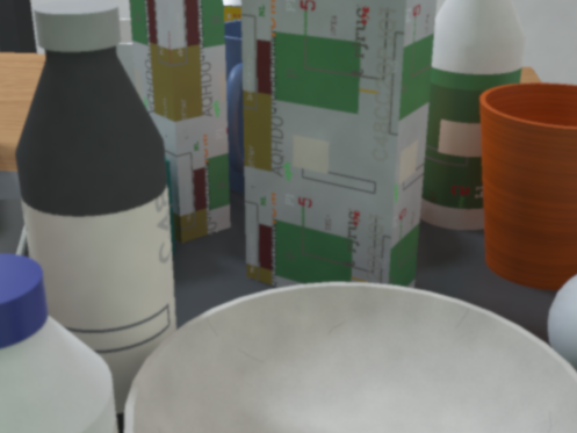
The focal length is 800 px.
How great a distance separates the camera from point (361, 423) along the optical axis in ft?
1.122

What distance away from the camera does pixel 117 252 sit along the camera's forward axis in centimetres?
30.1

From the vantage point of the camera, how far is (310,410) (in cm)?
34.9

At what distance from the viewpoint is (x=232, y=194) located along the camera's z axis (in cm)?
58.0

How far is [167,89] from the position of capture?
0.468 meters

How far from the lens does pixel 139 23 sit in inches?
18.65

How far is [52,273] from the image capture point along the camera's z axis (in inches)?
12.00

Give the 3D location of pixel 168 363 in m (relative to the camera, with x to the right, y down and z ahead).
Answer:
(-0.049, 0.060, 0.325)

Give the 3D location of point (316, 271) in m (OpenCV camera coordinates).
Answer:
(0.015, 0.030, 0.436)

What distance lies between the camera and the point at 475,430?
1.085 ft

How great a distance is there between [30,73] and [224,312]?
645mm

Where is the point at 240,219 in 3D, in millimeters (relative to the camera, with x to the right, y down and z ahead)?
(-32, 2, 539)

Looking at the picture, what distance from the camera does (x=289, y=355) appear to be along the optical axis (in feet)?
1.191
